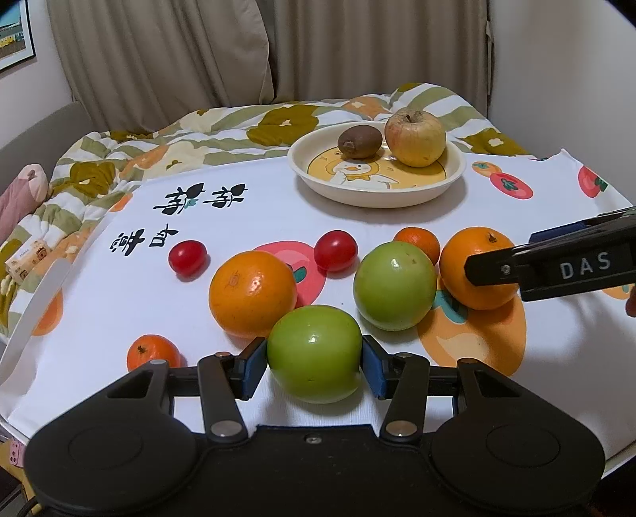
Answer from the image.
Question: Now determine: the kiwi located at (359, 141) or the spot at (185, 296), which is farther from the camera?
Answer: the kiwi located at (359, 141)

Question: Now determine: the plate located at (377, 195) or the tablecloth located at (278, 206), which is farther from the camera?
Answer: the tablecloth

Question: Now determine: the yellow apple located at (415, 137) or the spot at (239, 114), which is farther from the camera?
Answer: the spot at (239, 114)

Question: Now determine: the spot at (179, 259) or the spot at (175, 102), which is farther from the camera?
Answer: the spot at (175, 102)

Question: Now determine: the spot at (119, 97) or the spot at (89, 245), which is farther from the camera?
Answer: the spot at (119, 97)

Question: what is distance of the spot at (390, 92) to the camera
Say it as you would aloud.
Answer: one hundred seventeen centimetres

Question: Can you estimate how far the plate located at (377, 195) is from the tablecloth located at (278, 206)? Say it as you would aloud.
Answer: eleven centimetres

